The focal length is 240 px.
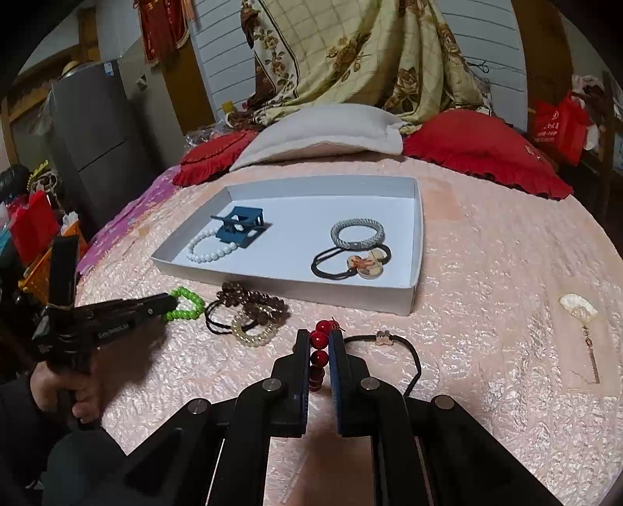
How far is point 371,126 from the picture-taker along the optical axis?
40.7 centimetres

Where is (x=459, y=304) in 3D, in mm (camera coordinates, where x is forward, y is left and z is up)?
(176, -123, -24)

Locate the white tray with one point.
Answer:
[413, 253]

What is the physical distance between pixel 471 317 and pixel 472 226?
14.1 cm

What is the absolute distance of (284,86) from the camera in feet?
2.93

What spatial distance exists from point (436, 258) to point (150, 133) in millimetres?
2145

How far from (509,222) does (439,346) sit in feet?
0.74

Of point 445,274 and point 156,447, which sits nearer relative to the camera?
point 156,447

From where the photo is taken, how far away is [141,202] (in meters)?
0.72

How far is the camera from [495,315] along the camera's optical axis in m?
0.16

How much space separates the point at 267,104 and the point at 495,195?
1100 mm

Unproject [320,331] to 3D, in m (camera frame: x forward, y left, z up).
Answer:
(0.129, -0.004, -0.030)

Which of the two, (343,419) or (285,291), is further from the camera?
(285,291)

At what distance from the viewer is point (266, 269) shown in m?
0.26

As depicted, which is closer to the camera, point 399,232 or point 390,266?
point 390,266

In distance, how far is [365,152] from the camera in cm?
48.0

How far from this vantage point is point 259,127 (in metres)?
0.89

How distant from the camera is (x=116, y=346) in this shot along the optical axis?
216 mm

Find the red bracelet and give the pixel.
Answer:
(318,350)
